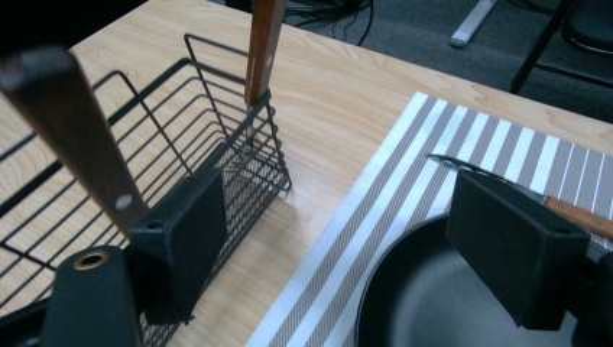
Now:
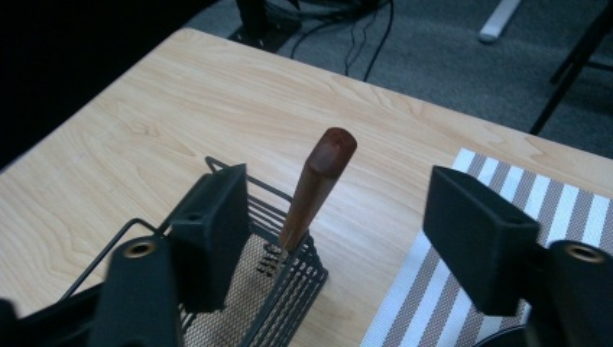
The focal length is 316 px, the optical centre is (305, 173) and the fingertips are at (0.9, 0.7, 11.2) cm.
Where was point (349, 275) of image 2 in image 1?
[310, 187]
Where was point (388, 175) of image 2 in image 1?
[351, 111]
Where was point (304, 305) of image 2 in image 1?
[264, 207]
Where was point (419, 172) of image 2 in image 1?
[379, 109]
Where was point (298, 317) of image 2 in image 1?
[257, 215]
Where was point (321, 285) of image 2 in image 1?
[285, 194]
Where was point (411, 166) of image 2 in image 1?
[371, 105]
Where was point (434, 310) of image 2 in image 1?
[383, 212]
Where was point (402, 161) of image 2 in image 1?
[364, 100]
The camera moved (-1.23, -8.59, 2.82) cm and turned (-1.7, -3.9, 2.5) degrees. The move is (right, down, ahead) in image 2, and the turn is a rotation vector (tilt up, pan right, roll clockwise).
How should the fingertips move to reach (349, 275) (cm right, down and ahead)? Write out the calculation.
Match in image 1: (310, 187)
Lens distortion: small
Without the rotation = (310, 187) rotated by (1.7, 3.9, -2.5) degrees = (332, 177)
Parallax in y = 177 - 275 = -98 px
Pixels from centre = 177 - 173 = 4 px
Depth = (focal length * move down - pixels from centre * move ahead) / parallax = (316 * (-8.59) - 4 * 2.82) / (-98) = (-2714.44 - 11.28) / (-98) = -2725.72 / (-98) = 27.8 cm
Right of the camera = (x - centre x) * depth / focal length = (349 - 305) * 27.8 / 316 = 3.9 cm
Down from the camera = (y - centre y) * depth / focal length = (275 - 173) * 27.8 / 316 = 9.0 cm
Offset = (right, down, depth) - fingertips = (3.9, 9.0, 27.8) - (0.9, 0.7, 11.2) = (3.0, 8.3, 16.6) cm
Is that point where the fingertips would close? no
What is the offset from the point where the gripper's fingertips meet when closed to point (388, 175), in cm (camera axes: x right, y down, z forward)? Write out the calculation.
Match in image 1: (351, 111)
Lens distortion: small
Without the rotation = (351, 111) rotated by (1.7, 3.9, -2.5) degrees = (371, 98)
Parallax in y = 98 - 175 = -77 px
Pixels from centre = 98 - 173 = -75 px
Depth = (focal length * move down - pixels from centre * move ahead) / parallax = (316 * (-8.59) - (-75) * 2.82) / (-77) = (-2714.44 - (-211.5)) / (-77) = -2502.94 / (-77) = 32.5 cm
Right of the camera = (x - centre x) * depth / focal length = (388 - 305) * 32.5 / 316 = 8.5 cm
Down from the camera = (y - centre y) * depth / focal length = (175 - 173) * 32.5 / 316 = 0.2 cm
Offset = (right, down, depth) - fingertips = (8.5, 0.2, 32.5) - (0.9, 0.7, 11.2) = (7.6, -0.5, 21.3) cm
Is that point where the fingertips would close? no
